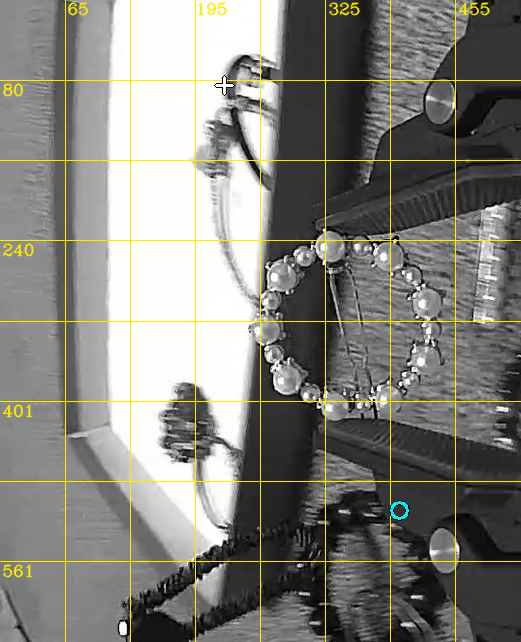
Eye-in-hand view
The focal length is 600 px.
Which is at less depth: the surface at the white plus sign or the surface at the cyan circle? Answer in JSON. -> {"estimate": "surface at the cyan circle"}
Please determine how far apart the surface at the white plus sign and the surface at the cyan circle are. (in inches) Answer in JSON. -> {"estimate_in": 7.6}
